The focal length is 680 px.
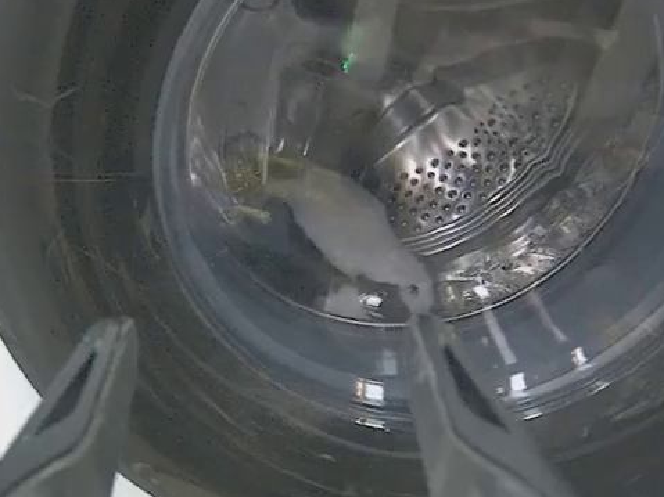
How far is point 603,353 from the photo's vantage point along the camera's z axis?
40.5 cm

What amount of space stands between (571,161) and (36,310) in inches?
11.98

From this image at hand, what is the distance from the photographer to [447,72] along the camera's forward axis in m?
0.368

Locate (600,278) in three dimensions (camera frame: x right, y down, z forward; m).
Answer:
(0.156, 0.019, 0.408)

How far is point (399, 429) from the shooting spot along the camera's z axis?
0.404 meters

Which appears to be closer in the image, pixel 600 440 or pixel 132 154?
pixel 132 154

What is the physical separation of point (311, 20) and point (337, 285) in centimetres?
15.7

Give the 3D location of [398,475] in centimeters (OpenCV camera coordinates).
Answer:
(3.9, 13.6, 39.9)

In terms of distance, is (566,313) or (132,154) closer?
(132,154)

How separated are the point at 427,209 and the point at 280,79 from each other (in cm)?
11.4

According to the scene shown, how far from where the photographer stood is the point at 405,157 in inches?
15.35

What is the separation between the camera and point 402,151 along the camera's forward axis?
388 millimetres

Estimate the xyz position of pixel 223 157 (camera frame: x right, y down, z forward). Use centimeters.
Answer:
(-6.0, -5.0, 37.3)

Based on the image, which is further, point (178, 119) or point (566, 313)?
point (566, 313)

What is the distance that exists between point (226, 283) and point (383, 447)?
136 millimetres

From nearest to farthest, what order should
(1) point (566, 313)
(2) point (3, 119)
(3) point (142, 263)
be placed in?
(2) point (3, 119) < (3) point (142, 263) < (1) point (566, 313)

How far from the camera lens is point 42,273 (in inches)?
13.42

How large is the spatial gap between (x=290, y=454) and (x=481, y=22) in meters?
0.261

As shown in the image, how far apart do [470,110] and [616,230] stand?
11.1cm

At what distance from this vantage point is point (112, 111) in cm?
32.9

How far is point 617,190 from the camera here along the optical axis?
395 millimetres

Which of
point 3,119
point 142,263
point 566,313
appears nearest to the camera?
point 3,119

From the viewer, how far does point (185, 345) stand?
1.261ft
